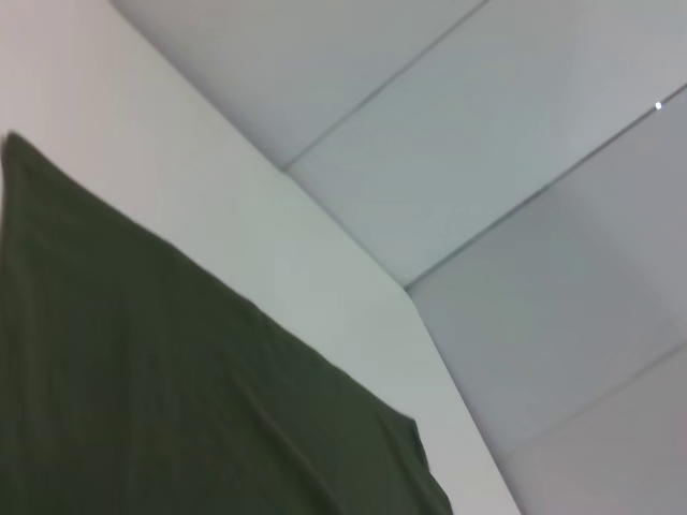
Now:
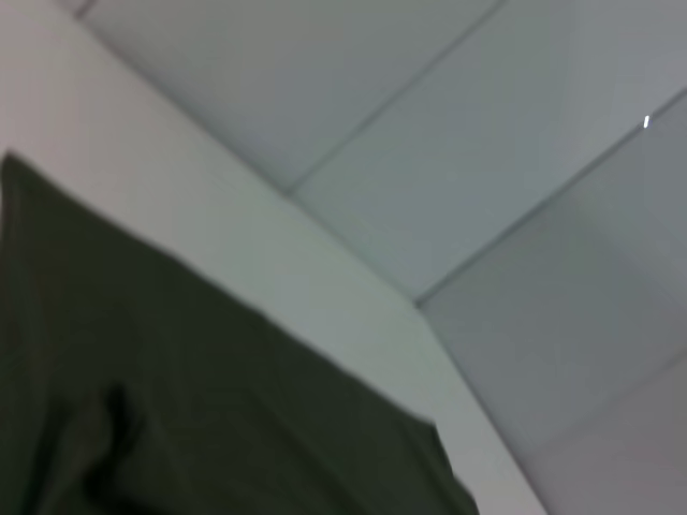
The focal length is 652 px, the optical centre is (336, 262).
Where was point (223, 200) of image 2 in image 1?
[221, 183]
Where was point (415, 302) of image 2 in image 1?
[405, 287]
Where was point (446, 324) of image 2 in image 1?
[433, 310]
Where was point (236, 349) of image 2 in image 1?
[226, 341]
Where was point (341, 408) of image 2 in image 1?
[325, 399]
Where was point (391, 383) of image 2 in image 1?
[375, 372]
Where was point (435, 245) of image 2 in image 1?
[428, 232]
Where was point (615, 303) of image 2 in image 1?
[600, 301]
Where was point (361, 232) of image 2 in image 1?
[356, 216]
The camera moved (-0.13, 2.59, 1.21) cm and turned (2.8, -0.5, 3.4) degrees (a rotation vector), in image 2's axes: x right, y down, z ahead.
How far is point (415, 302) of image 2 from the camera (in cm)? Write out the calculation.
Same point in image 1: (405, 287)
Lens distortion: small
Corrected for the turn = (405, 287) rotated by (-2.8, 0.5, -3.4) degrees = (413, 315)
Disparity in y = 315 - 302 = 13 px
Pixels from centre = 315 - 262 = 53 px
Depth = (focal length * move down - pixels from centre * move ahead) / disparity = (652 * 2.59 - 53 * 1.21) / 13 = (1688.68 - 64.13) / 13 = 1624.55 / 13 = 125.0 cm
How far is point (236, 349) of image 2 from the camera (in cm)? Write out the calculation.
Same point in image 1: (226, 341)
Lens distortion: small
Corrected for the turn = (226, 341) rotated by (-2.8, 0.5, -3.4) degrees = (237, 380)
Disparity in y = 380 - 349 = 31 px
Pixels from centre = 380 - 262 = 118 px
Depth = (focal length * move down - pixels from centre * move ahead) / disparity = (652 * 2.59 - 118 * 1.21) / 31 = (1688.68 - 142.78) / 31 = 1545.9 / 31 = 49.9 cm
